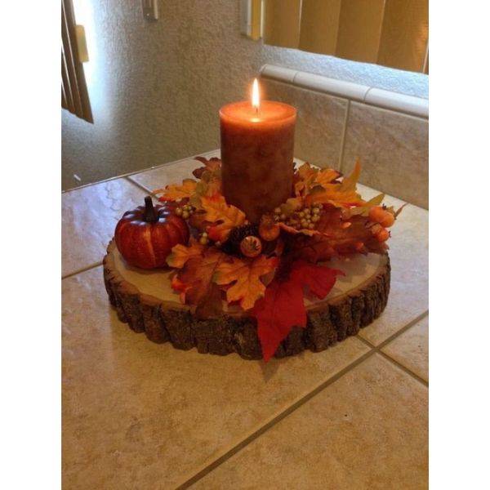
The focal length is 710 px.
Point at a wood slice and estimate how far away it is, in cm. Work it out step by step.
Position in the image: (233, 323)
Endpoints: (116, 309), (383, 309)
Span in pixels = 383 - 116 = 267 px
Real span ≈ 26.6 cm
Depth = focal length × real span / span in pixels = 710 × 26.6 / 267 = 70.7 cm
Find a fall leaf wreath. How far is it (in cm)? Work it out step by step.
Position in the image: (271, 245)
Endpoints: (168, 265), (401, 208)
Span in pixels = √((401 - 168)² + (265 - 208)²) = 240 px
Real span ≈ 23.8 cm
Depth = focal length × real span / span in pixels = 710 × 23.8 / 240 = 70.4 cm
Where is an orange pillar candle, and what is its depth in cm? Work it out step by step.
Position in the image: (257, 153)
Endpoints: (256, 80), (256, 222)
Span in pixels = 222 - 80 = 142 px
Real span ≈ 13.7 cm
Depth = focal length × real span / span in pixels = 710 × 13.7 / 142 = 68.5 cm
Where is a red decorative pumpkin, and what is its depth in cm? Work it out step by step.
Position in the image: (149, 234)
Endpoints: (120, 251), (180, 217)
Span in pixels = √((180 - 120)² + (251 - 217)²) = 69 px
Real span ≈ 7.1 cm
Depth = focal length × real span / span in pixels = 710 × 7.1 / 69 = 73.1 cm
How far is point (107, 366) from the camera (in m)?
0.704
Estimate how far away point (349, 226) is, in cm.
72.6
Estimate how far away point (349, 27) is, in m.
0.943
